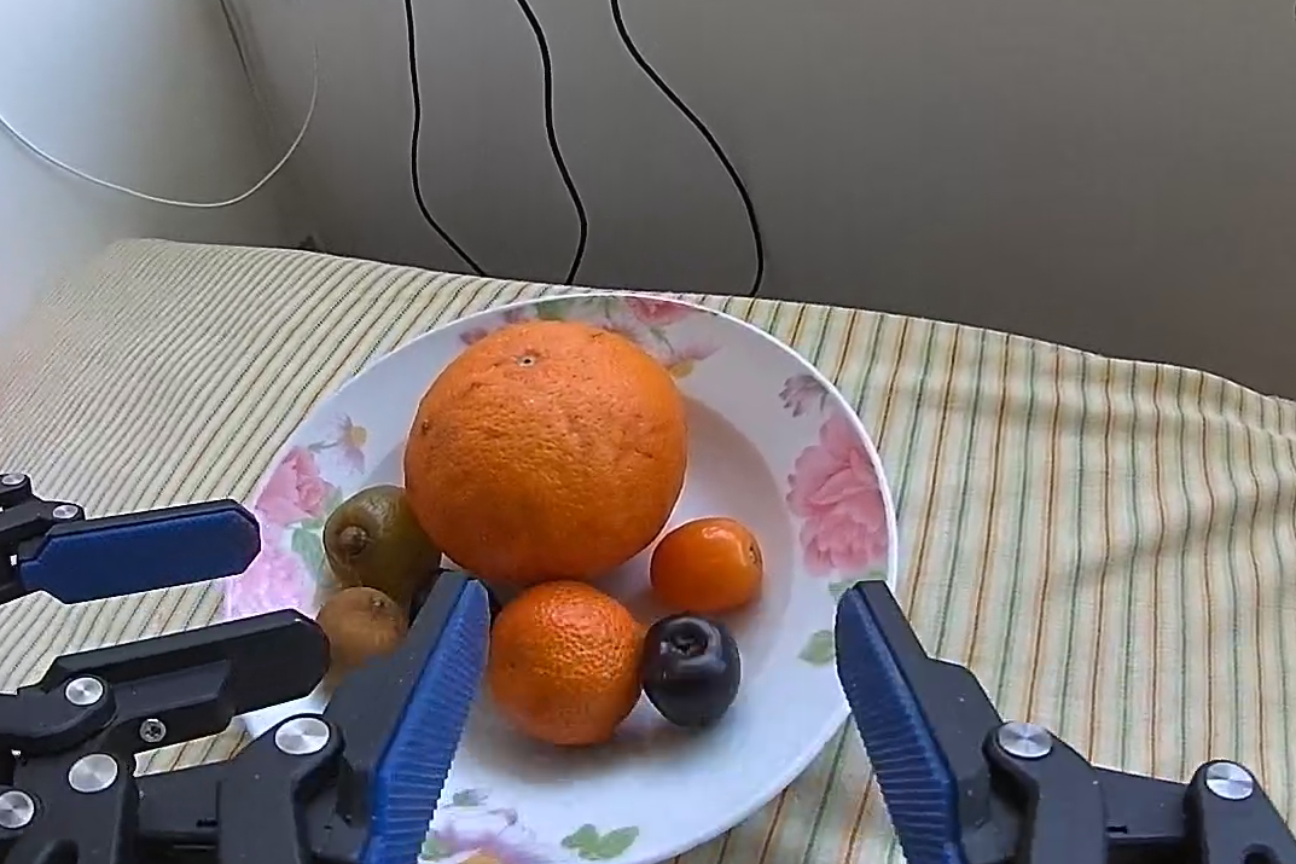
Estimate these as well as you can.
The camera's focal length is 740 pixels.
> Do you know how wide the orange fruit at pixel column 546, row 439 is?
about 2.7 inches
